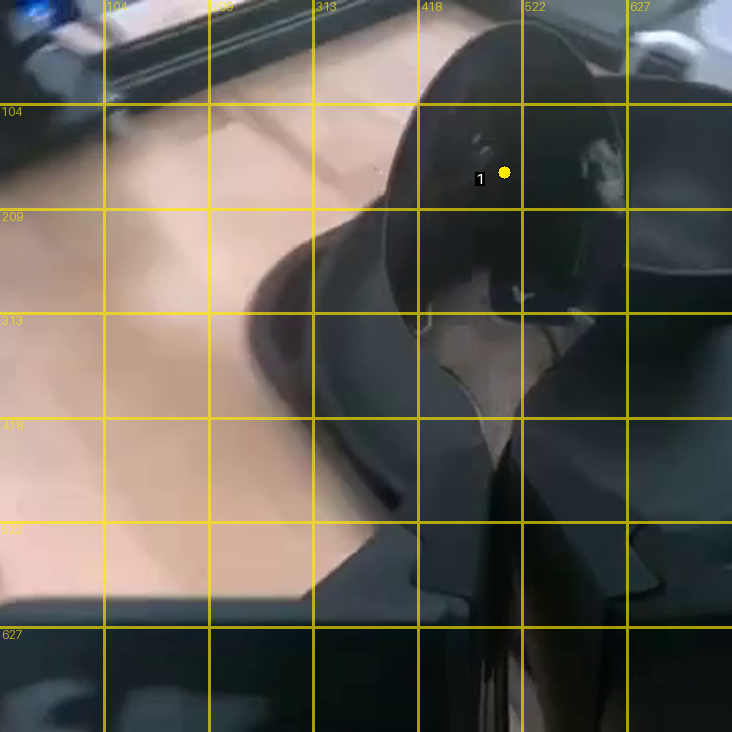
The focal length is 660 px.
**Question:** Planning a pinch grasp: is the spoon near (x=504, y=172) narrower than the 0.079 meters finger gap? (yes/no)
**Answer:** Yes.

